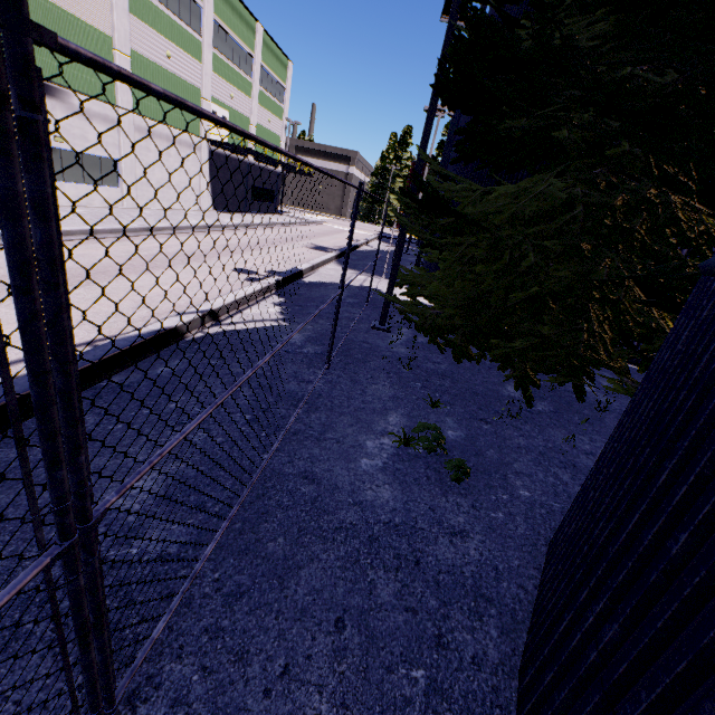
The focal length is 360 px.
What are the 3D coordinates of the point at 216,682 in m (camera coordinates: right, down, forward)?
(-0.88, 2.02, 2.22)

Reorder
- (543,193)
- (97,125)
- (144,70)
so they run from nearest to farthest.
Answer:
(543,193) → (97,125) → (144,70)

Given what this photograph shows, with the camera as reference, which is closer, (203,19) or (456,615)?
(456,615)

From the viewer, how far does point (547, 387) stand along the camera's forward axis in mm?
7973

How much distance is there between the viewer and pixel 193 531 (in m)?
3.12

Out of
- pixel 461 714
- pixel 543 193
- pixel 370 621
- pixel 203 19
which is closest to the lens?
pixel 461 714

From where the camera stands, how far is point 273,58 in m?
34.2

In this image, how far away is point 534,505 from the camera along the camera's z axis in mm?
4293

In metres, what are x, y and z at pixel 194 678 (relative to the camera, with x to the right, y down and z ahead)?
(-1.01, 2.00, 2.22)

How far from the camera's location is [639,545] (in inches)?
67.7

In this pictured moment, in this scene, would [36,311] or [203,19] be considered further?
[203,19]

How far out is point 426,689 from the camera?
240 cm

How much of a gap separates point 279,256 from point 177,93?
15.8 m

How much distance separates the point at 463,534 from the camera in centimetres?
368

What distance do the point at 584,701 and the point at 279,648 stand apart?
1819 millimetres

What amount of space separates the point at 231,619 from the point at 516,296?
5201 mm

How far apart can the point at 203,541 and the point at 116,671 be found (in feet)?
3.14

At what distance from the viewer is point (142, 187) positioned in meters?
22.3

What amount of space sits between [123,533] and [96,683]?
1.42 meters

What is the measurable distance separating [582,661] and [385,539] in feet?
6.06

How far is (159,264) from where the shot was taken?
37.9 ft

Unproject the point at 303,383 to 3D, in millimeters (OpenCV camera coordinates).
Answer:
(-898, 435, 5922)

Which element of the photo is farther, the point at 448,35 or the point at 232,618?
the point at 448,35
